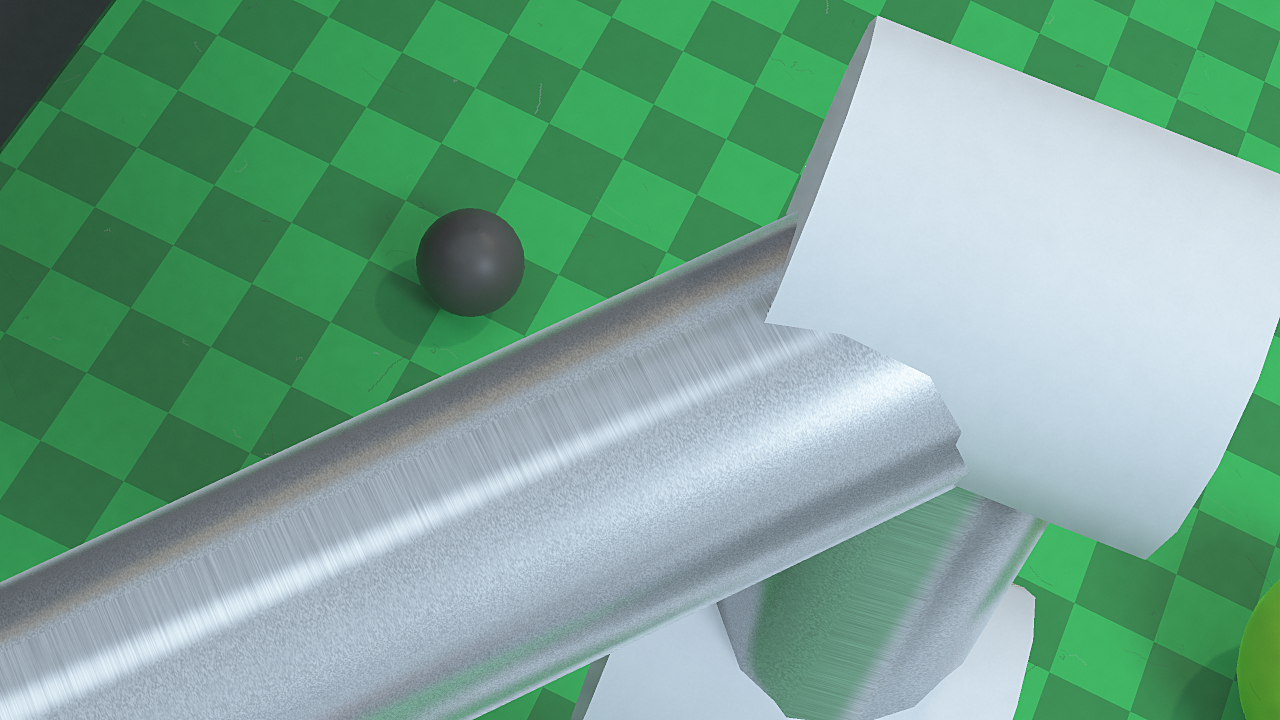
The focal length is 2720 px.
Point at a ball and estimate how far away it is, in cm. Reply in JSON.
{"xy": [470, 262], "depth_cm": 85.3}
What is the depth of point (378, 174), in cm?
90.3
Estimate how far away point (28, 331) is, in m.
0.840
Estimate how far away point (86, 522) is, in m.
0.809
